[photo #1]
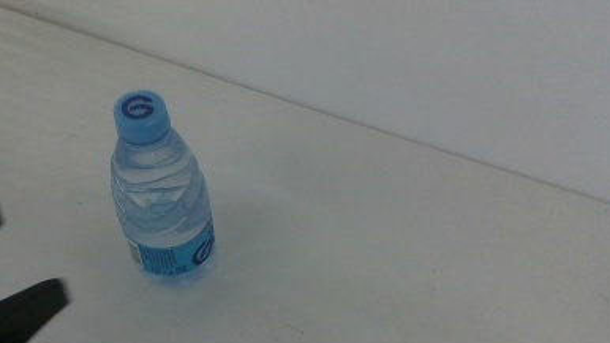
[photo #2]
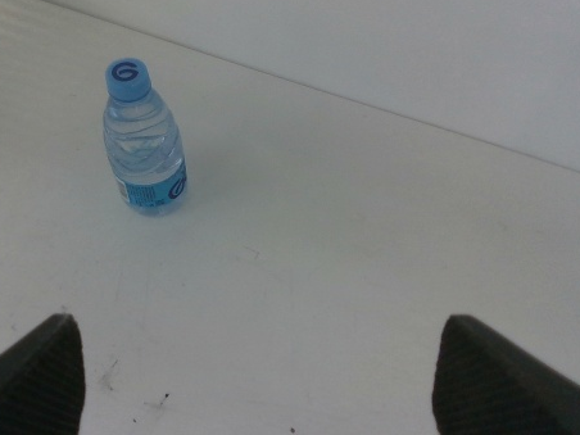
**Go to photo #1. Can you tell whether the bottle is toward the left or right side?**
left

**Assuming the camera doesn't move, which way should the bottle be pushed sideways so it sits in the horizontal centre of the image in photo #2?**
right

